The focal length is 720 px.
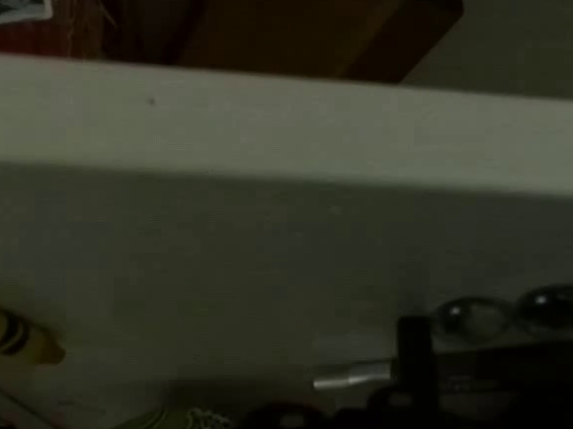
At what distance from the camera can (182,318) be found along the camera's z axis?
17.0 cm

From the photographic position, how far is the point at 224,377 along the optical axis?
0.697 ft

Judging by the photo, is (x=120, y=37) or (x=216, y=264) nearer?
(x=216, y=264)

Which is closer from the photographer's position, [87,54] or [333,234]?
[333,234]

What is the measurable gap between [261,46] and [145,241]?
33.8cm

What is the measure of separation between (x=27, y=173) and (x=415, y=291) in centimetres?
7.9

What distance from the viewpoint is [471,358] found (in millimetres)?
184

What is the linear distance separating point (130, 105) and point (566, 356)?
12.3cm

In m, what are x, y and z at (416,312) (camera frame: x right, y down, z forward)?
(0.030, 0.023, 0.165)

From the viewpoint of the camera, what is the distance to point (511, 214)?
0.403ft

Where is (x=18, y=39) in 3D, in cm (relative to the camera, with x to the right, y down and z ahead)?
(-10.5, -6.9, 31.3)

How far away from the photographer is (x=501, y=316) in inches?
6.34

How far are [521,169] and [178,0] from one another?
372mm

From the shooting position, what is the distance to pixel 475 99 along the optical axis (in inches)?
4.91

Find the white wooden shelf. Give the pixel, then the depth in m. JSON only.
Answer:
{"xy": [195, 270], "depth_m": 0.148}

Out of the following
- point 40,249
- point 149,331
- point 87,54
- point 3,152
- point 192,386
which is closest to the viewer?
point 3,152

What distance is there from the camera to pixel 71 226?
5.24 inches

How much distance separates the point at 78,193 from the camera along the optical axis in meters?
0.123
